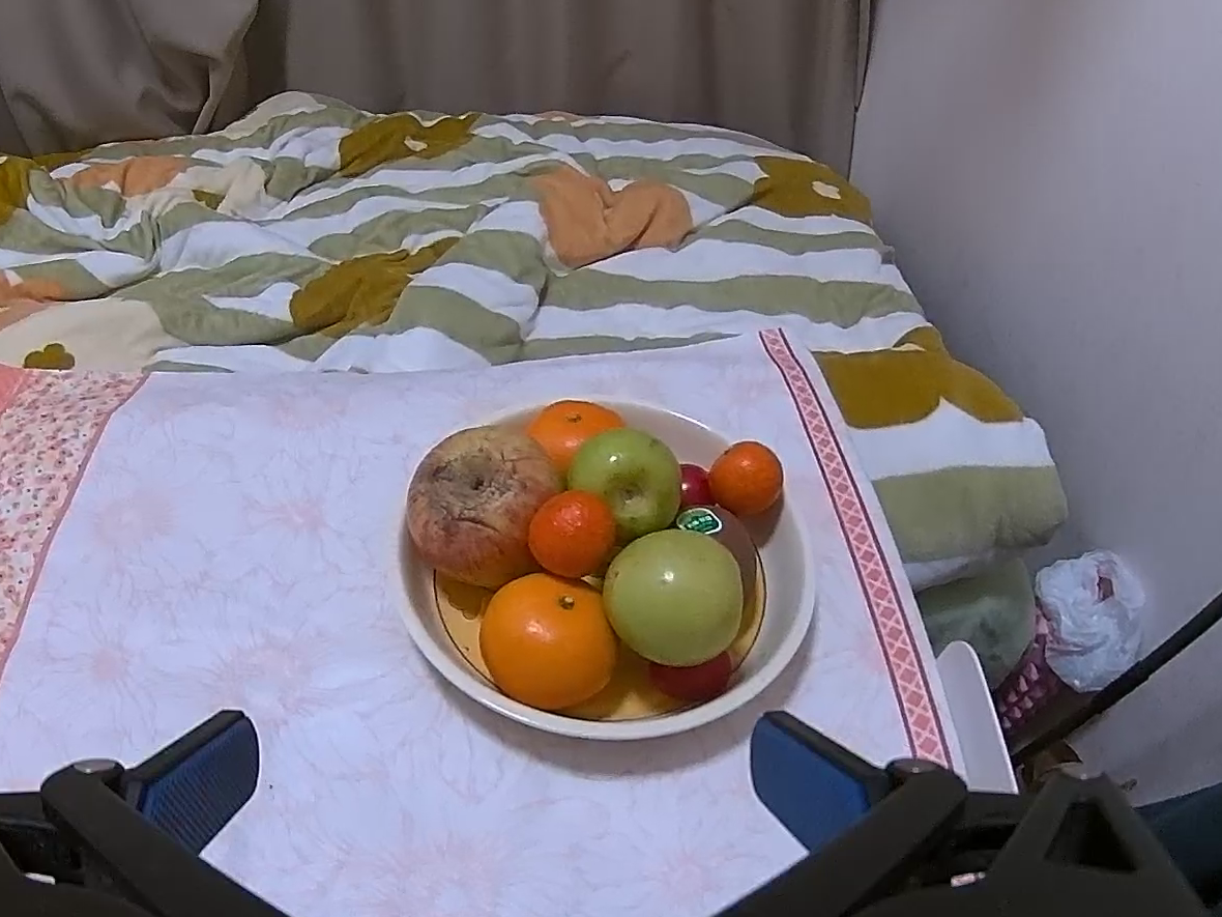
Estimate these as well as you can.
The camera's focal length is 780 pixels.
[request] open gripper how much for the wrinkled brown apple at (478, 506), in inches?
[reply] approximately 2 inches
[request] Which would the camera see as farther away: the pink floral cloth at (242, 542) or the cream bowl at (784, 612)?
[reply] the pink floral cloth
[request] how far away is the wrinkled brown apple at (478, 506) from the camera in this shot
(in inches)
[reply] approximately 13 inches
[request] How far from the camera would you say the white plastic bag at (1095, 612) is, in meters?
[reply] approximately 0.66 meters
